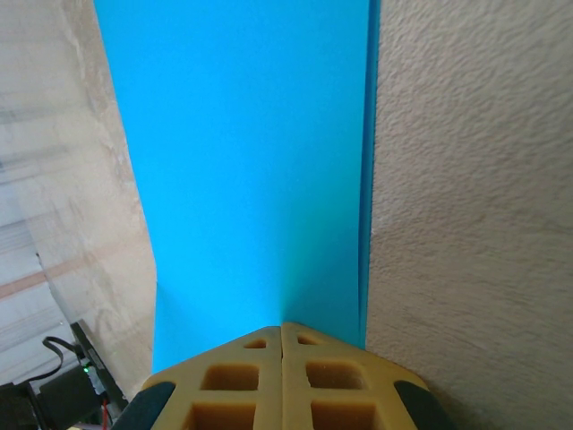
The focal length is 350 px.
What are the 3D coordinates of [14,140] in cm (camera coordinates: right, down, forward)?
(-27.2, -7.3, 35.2)

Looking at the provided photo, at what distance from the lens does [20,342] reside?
67.7cm

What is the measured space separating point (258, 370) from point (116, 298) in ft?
0.686

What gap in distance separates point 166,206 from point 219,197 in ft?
0.120

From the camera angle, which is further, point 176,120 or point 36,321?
point 36,321

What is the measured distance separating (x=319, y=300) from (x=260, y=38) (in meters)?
0.054

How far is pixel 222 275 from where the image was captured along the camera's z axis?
10.8cm

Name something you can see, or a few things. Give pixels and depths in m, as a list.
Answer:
- beige stone-patterned tabletop (466,179): 0.047 m

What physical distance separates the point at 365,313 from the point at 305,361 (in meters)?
0.016

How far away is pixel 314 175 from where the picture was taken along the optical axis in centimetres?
6.6

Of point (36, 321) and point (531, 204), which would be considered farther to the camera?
point (36, 321)

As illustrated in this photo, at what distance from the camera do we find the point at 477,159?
0.045 meters

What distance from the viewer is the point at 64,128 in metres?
0.190

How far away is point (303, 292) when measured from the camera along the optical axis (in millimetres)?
81

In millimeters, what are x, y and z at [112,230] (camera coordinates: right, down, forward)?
(-93, 10, 189)

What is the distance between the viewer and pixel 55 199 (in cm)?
29.1

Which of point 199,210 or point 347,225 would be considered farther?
point 199,210

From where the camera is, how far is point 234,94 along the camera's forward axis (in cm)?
7.5
